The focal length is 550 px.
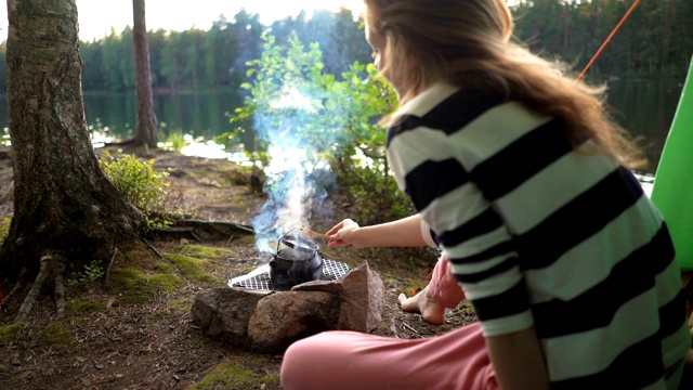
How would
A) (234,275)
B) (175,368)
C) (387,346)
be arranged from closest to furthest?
(387,346) → (175,368) → (234,275)

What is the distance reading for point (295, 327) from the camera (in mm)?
2555

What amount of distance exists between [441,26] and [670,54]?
668 cm

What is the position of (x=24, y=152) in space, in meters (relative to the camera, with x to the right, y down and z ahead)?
(-1.87, -0.25, 3.20)

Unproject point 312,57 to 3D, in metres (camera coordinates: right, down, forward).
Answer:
(-0.31, -1.23, 4.97)

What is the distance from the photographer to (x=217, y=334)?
2.66m

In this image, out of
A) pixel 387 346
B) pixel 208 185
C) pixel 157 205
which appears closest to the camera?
pixel 387 346

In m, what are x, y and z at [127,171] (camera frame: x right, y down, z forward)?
(-1.54, -0.16, 3.89)

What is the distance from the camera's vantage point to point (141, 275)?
3.36m

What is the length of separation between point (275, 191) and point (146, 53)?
17.5 ft

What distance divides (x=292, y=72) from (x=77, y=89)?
7.19 ft

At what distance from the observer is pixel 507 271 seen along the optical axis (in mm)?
1006

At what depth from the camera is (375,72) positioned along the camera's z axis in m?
4.61

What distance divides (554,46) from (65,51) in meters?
6.33

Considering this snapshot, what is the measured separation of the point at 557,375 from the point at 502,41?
0.67m

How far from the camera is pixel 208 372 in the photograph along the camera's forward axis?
2.46 metres

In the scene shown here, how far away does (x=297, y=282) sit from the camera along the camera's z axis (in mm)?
3006

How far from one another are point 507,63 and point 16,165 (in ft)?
10.3

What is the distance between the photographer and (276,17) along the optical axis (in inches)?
276

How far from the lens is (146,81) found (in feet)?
32.8

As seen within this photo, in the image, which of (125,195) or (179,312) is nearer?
(179,312)

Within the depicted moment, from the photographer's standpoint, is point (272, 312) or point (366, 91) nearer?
point (272, 312)

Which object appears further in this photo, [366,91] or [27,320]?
[366,91]
